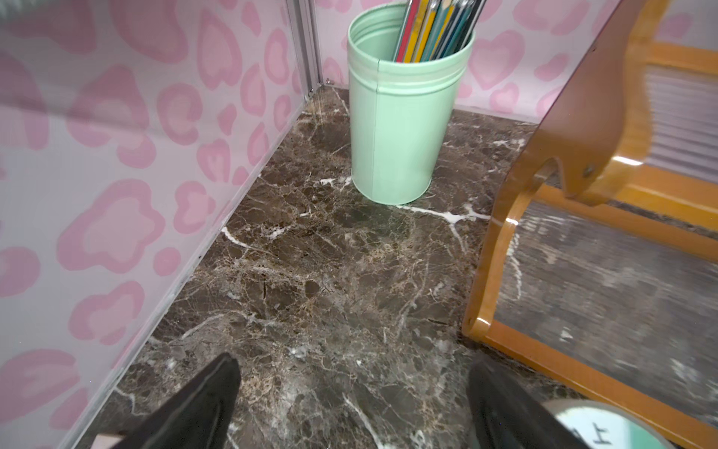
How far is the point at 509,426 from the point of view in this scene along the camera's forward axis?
0.073 meters

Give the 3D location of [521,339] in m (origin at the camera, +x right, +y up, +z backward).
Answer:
(0.140, -0.089, -0.206)

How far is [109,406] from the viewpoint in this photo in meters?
0.213

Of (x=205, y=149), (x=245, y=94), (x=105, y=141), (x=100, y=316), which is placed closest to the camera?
(x=105, y=141)

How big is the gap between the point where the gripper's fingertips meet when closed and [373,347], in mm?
144

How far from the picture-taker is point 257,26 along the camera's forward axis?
341mm

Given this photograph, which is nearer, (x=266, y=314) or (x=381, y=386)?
(x=381, y=386)

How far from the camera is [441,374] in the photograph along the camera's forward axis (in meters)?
0.214

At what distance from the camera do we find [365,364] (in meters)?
0.221

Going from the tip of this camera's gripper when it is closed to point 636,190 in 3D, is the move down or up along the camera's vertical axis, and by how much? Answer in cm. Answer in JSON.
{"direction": "up", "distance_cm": 6.4}

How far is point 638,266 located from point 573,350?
4.66 inches

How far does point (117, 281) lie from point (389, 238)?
0.290 metres

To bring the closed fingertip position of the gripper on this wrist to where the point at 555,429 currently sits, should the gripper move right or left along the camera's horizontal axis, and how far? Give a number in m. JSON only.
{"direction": "right", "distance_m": 0.051}

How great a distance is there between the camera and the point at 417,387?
210mm

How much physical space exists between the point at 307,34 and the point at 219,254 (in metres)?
0.352

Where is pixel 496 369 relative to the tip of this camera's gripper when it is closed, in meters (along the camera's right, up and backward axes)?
(0.049, 0.004, 0.010)

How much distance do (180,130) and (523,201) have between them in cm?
35.8

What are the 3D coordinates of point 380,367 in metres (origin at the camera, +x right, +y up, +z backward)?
(0.026, -0.118, -0.219)

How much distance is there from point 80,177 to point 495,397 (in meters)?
0.322

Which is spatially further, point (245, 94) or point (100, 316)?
point (245, 94)

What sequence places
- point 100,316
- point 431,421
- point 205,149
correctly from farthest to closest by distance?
1. point 205,149
2. point 100,316
3. point 431,421

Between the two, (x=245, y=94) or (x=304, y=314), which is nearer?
(x=304, y=314)

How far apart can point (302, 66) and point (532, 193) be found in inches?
16.03

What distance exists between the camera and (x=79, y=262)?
22.9 cm

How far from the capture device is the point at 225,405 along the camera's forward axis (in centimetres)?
8.4

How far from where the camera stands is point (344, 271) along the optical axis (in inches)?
10.46

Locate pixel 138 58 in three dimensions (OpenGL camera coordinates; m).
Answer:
(-0.195, 0.142, -0.230)
